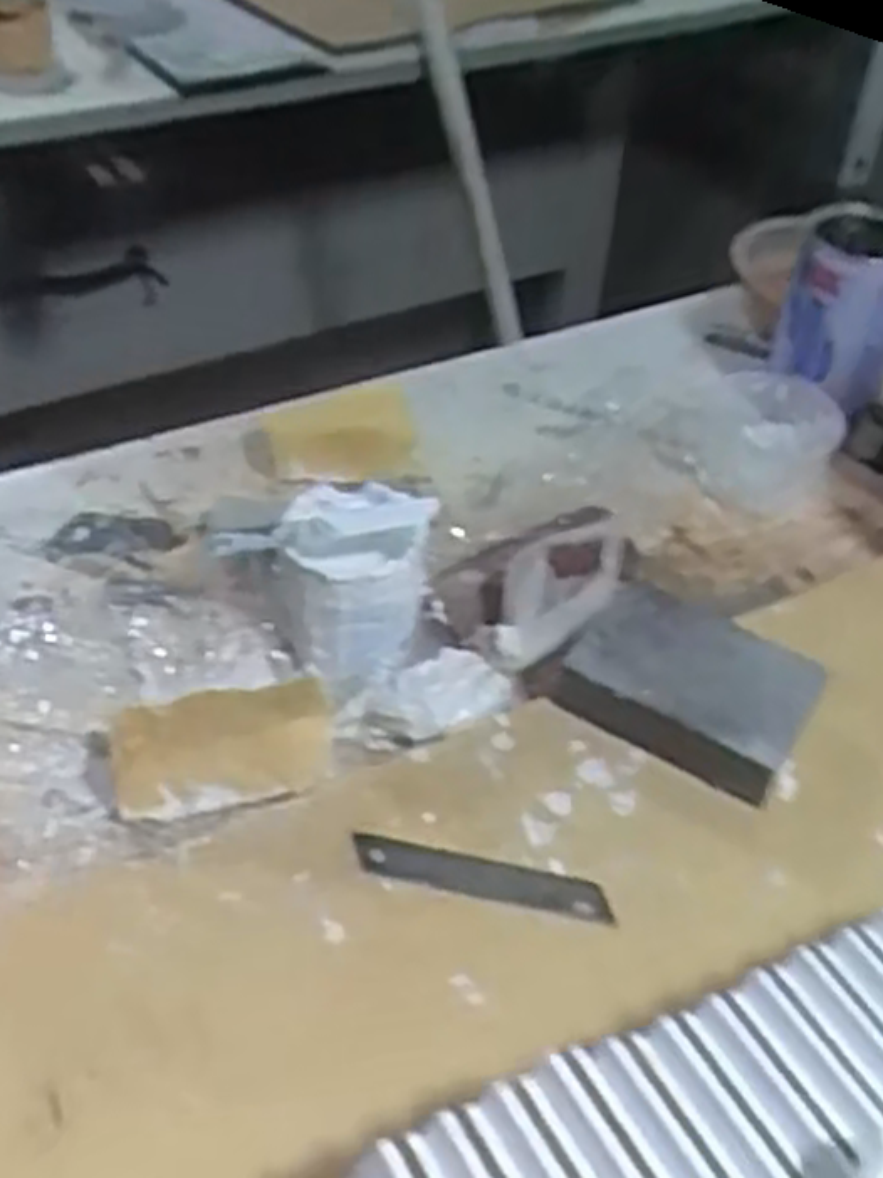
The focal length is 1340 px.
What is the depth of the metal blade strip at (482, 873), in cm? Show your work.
Edges: (355, 850), (609, 905)
Real size ≈ 9.8 cm
Size in the image = √((609 - 355)² + (905 - 850)²) = 260 px
Distance = focal length · real size / size in the image = 1340 · 9.8 / 260 = 50.5 cm
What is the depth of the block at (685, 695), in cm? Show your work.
Edges: (582, 631), (797, 741)
Real size ≈ 10.3 cm
Size in the image = √((797 - 582)² + (741 - 631)²) = 242 px
Distance = focal length · real size / size in the image = 1340 · 10.3 / 242 = 57.0 cm
